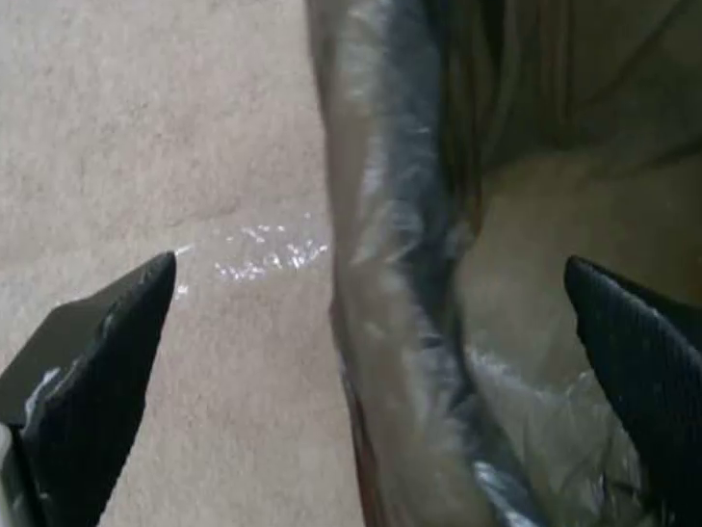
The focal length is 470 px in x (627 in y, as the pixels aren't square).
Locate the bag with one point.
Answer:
(433,208)

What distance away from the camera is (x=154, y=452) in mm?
275

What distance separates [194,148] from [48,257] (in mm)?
116

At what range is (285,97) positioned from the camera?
37.4 centimetres

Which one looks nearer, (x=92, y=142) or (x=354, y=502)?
(x=354, y=502)

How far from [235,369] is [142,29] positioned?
0.238 metres

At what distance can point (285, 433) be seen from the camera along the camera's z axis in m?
0.284

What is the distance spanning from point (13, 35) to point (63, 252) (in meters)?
0.167

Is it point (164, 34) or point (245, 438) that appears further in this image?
point (164, 34)

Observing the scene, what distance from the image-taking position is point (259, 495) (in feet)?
0.887

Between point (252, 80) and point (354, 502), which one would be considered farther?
point (252, 80)

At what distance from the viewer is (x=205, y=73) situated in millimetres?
374

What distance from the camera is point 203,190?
33.8 centimetres

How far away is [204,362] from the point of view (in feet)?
0.967

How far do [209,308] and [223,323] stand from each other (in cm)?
1.3

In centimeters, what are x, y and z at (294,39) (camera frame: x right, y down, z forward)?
(-4.8, -14.0, 39.6)

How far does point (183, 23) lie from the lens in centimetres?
38.8

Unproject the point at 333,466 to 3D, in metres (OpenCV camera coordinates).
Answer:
(-0.011, 0.091, 0.281)
